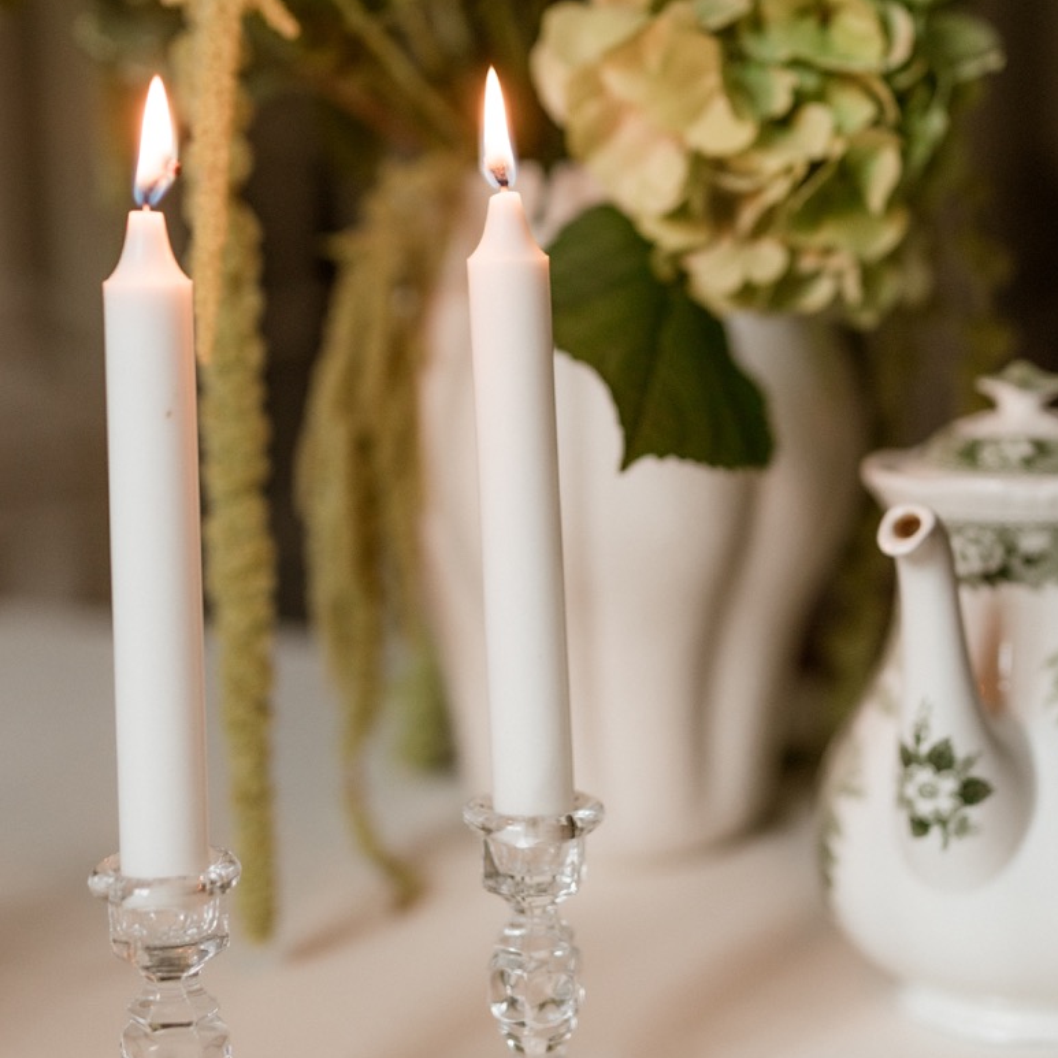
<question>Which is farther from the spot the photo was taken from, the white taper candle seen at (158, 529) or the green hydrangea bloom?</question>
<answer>the green hydrangea bloom</answer>
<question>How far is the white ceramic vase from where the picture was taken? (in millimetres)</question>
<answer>901 millimetres</answer>
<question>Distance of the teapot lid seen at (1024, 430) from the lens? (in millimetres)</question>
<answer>788 millimetres</answer>
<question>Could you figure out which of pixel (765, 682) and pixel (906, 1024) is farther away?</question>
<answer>pixel (765, 682)</answer>
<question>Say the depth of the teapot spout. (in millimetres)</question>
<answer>750 millimetres</answer>
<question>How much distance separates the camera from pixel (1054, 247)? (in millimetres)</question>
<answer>1160 millimetres</answer>
